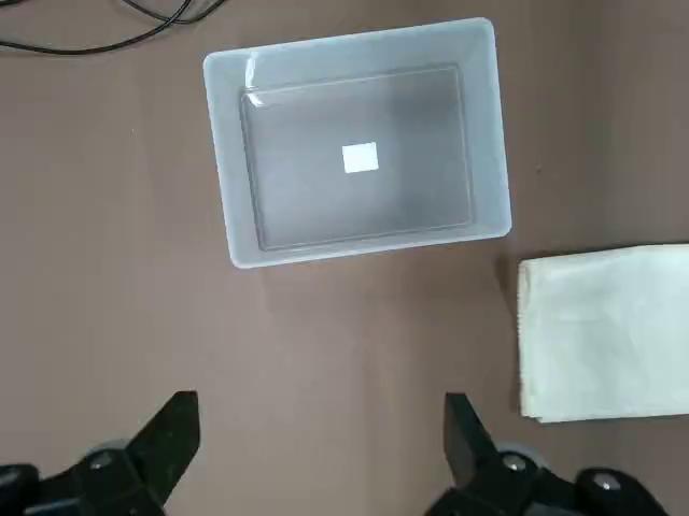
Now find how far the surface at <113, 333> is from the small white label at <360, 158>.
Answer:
about 426mm
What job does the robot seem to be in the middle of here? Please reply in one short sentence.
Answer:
It's unclear, but the robot may be about to handle the folded cloth or the plastic bin on the table.
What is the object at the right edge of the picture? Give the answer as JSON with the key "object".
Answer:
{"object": "folded white cloth"}
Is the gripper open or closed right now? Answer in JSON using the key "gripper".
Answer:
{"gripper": "open"}
